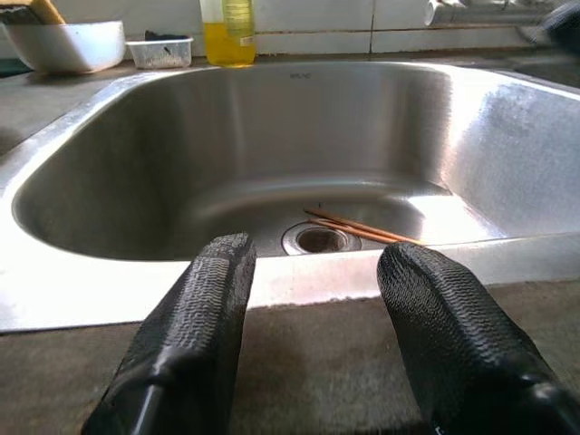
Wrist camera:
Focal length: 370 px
Question: Which is closer to where the photo was taken from, the spot at pixel [246, 144] or the spot at pixel [237, 331]? Reply in plain English.
Answer: the spot at pixel [237, 331]

Question: Now find how far the spot at pixel [437, 101] is from the spot at pixel [264, 286]. Reply in plain English.
Answer: The distance is about 462 millimetres.

Question: Estimate the distance from the camera to the spot at pixel [264, 286]. Reply in plain English.
Answer: Its depth is about 106 millimetres.

Question: Tell me the distance from the camera to the spot at pixel [400, 195]. Reply in plain English.
Answer: Looks like 556 millimetres.

Question: What's the depth to the spot at pixel [206, 189]? Reply in plain English.
Answer: The camera is 507 millimetres from the spot at pixel [206, 189].

Question: How far is the spot at pixel [206, 189] from the spot at pixel [246, 144]? Reply in plain English.
Answer: Estimated: 87 millimetres.

Question: Under 300 millimetres from the camera, the spot at pixel [437, 101]?
Answer: nope

Question: Can you estimate how far the spot at pixel [237, 331] is from the spot at pixel [46, 336]? Reply in plain English.
Answer: Around 51 millimetres, point to point.

